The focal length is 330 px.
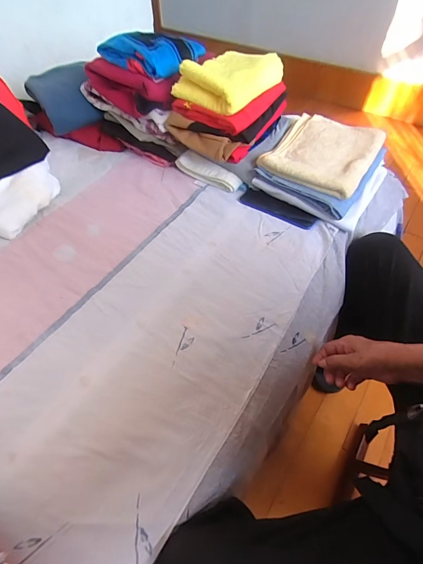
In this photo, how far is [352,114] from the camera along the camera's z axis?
1.805 m

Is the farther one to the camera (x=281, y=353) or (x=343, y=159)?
(x=343, y=159)

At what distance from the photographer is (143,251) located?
61.4cm

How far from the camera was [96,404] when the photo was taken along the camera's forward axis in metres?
0.436

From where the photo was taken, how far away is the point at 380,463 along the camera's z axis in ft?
2.493

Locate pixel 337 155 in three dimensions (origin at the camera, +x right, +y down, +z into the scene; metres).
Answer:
(0.266, -0.268, 0.694)

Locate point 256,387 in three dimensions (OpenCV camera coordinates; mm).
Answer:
(67, 155, 485)

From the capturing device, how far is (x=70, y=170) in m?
0.789

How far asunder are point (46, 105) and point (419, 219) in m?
1.359

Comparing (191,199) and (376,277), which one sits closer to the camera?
(376,277)

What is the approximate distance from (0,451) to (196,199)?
0.538 metres

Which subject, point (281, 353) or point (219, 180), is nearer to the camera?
point (281, 353)

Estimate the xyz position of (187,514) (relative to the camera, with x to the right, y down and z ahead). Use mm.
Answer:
(-29, 280, 395)

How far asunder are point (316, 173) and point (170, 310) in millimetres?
391

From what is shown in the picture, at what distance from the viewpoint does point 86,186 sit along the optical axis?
0.746 meters

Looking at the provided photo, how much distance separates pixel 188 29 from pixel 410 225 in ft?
6.377

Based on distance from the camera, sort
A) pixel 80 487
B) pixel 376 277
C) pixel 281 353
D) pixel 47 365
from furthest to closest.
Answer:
pixel 376 277
pixel 281 353
pixel 47 365
pixel 80 487

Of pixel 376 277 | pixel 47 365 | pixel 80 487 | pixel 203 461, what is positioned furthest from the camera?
pixel 376 277

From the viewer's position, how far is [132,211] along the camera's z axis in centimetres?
67.8

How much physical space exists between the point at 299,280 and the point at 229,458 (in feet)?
1.005

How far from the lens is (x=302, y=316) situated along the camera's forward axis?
0.560 m

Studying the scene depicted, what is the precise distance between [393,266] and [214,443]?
0.455m

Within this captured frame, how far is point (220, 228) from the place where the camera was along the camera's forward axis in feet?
2.110
